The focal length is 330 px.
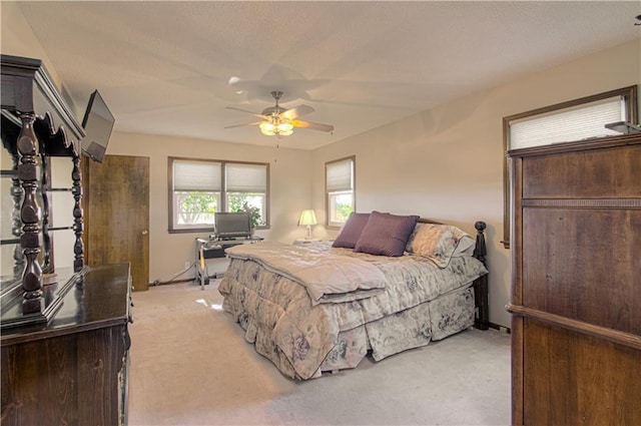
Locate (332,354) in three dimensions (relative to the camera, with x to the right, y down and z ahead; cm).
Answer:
(8, 101, 234)

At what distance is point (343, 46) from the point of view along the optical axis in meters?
2.37

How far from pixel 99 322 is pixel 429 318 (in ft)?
8.23

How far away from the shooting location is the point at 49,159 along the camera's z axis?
7.07 feet

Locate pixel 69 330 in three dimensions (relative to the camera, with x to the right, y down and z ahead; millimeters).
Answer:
(-830, 387, 1083)

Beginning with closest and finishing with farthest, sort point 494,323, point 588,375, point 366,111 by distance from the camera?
point 588,375, point 494,323, point 366,111

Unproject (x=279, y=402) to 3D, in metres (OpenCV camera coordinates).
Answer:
(-0.25, 1.17, 2.03)

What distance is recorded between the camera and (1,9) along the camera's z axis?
1.71 metres

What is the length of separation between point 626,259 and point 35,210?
2037 mm

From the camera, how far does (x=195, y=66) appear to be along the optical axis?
8.79ft

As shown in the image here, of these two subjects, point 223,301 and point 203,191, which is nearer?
point 223,301

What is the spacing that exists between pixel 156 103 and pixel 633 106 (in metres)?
4.26

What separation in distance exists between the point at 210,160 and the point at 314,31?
3865mm

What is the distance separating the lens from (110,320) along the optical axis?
1.16m

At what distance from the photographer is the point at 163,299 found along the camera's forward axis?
437cm

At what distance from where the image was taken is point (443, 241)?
10.4 feet

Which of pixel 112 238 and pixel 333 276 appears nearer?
pixel 333 276

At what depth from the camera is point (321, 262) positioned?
106 inches

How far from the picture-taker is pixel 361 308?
244 centimetres

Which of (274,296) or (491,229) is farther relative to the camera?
(491,229)

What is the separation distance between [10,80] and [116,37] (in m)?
1.52

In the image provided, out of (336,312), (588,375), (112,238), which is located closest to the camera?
(588,375)

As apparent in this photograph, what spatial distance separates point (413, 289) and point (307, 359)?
109 centimetres
